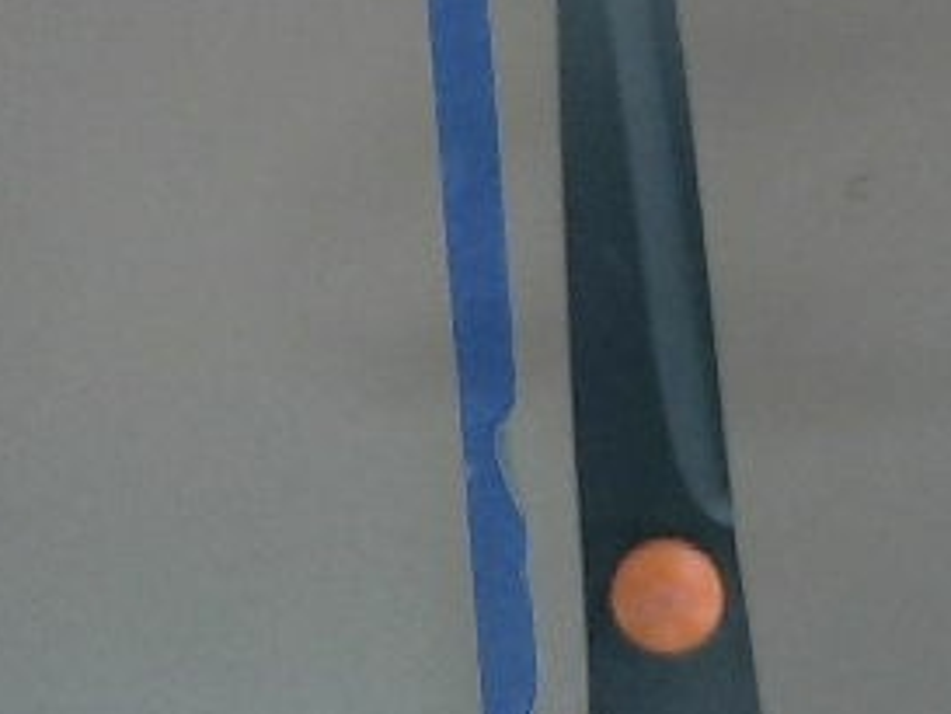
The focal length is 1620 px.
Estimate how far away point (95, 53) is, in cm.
25.6
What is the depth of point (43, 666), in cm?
27.0
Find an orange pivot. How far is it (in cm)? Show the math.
Pixel: (667, 590)
Opposite edges: (667, 541), (667, 656)
Span in the image = 656 − 541 = 115 px
Real span ≈ 1.0 cm
Distance from the camera = focal length × real span ÷ span in the image = 1620 × 1.0 ÷ 115 = 14.1 cm
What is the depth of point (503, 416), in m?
0.271
